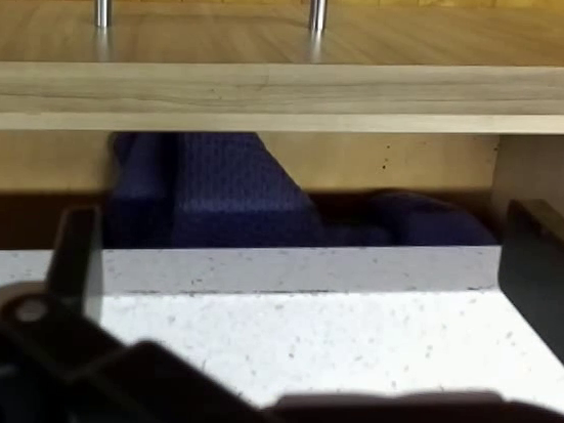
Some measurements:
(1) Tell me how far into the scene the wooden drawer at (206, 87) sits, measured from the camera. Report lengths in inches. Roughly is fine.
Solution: About 11 in
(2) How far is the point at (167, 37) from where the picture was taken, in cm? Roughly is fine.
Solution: About 33 cm
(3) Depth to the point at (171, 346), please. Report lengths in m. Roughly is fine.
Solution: About 0.28 m
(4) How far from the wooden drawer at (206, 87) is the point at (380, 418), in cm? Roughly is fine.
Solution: About 21 cm
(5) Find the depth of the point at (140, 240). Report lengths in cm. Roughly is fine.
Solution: About 39 cm
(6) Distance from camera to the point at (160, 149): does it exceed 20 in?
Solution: No
